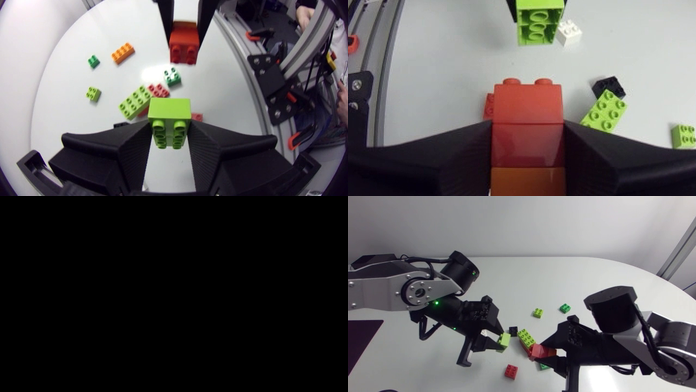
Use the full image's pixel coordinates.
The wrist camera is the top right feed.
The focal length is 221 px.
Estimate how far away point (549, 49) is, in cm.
32.0
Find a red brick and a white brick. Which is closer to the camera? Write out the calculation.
Red brick: pixel (526, 113), depth ≈ 10.0 cm
White brick: pixel (568, 33), depth ≈ 31.5 cm
Compare the depths: 10.0 < 31.5
Answer: red brick
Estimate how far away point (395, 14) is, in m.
0.299
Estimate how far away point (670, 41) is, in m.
0.381
